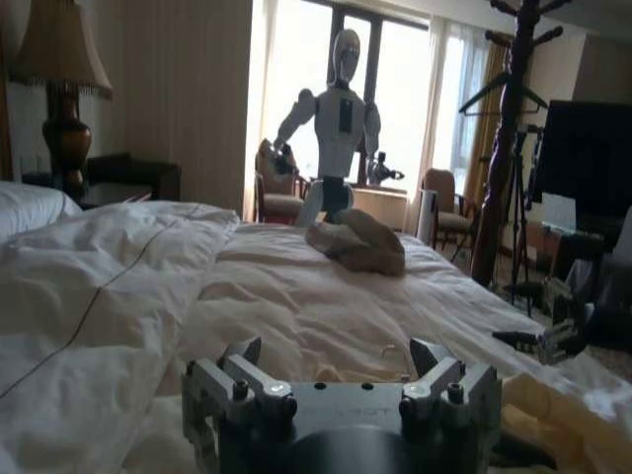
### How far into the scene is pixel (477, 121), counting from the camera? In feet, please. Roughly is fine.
16 feet.

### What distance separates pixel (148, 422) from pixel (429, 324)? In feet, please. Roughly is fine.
2 feet.

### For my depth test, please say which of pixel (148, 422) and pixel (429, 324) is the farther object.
Pixel (429, 324).

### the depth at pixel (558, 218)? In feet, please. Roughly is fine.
10 feet.

